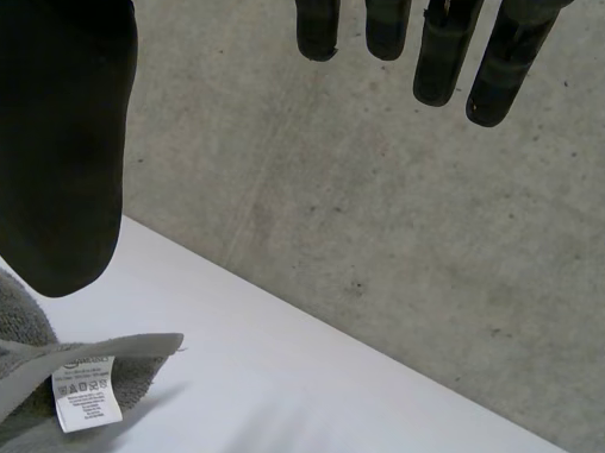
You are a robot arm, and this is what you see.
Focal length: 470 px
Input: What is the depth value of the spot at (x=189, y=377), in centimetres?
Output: around 47.1 centimetres
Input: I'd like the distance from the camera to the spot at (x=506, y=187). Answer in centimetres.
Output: around 64.0 centimetres
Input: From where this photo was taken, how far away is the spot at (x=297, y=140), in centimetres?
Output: around 71.6 centimetres
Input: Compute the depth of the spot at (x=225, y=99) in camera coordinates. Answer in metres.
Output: around 0.741 metres
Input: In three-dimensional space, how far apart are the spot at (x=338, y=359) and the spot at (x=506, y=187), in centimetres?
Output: around 32.7 centimetres
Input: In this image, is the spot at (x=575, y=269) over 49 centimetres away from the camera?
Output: yep
